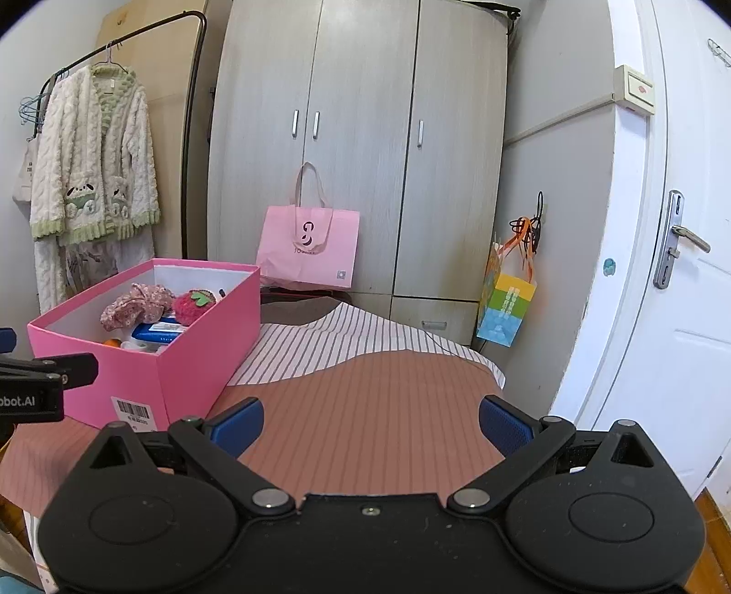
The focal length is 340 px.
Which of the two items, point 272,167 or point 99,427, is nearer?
point 99,427

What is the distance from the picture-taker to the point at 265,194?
1.086m

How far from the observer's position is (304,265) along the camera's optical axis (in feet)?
3.433

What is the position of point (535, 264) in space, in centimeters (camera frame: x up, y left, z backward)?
(16.2, -46.1, -86.1)

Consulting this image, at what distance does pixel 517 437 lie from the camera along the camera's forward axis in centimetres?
9.6

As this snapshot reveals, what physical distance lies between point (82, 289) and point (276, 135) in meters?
1.236

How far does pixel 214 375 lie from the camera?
1.137 ft

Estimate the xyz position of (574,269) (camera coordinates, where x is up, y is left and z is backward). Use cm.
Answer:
(11.8, -45.2, -65.0)

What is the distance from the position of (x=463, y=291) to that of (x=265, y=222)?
0.758m

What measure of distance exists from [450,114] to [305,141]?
0.509 m

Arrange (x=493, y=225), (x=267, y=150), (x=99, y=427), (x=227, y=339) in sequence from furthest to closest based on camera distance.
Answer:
(x=493, y=225) > (x=267, y=150) > (x=227, y=339) > (x=99, y=427)

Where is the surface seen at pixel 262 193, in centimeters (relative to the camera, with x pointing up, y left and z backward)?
(44.8, 36.9, -108.6)

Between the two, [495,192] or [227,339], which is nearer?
[227,339]

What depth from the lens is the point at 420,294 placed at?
1.260 m

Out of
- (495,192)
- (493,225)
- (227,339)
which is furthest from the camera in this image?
(493,225)

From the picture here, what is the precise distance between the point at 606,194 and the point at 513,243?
1.304 ft

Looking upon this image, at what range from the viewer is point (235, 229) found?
1126 millimetres

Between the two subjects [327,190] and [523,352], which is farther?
[327,190]

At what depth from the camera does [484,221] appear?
1.160 metres

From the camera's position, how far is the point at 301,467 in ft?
0.944

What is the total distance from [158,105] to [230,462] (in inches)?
61.08

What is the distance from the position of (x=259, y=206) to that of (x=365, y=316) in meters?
0.693

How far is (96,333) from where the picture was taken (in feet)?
1.144
